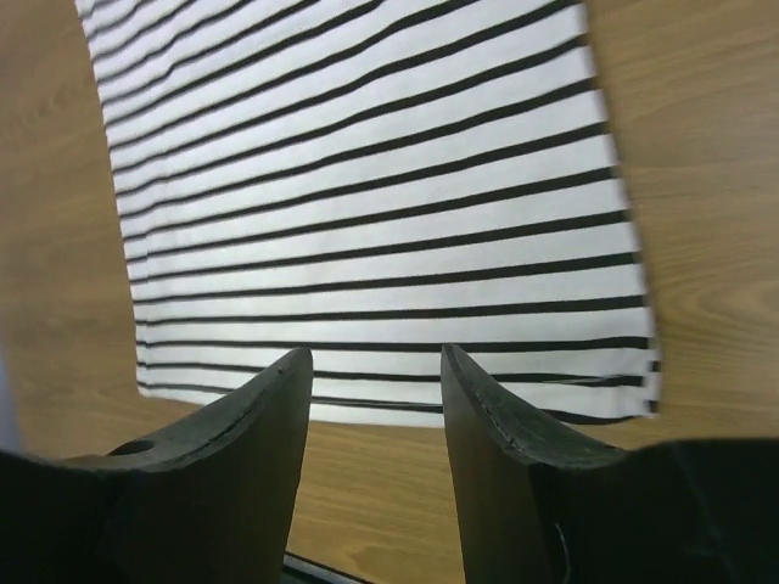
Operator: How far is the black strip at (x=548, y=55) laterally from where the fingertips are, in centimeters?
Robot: 7.5 cm to the right
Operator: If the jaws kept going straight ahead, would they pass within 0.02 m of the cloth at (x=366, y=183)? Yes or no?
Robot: No
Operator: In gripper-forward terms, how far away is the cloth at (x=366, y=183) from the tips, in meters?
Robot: 0.144 m
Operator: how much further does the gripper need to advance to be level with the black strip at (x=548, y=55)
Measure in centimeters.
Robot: 13.5 cm
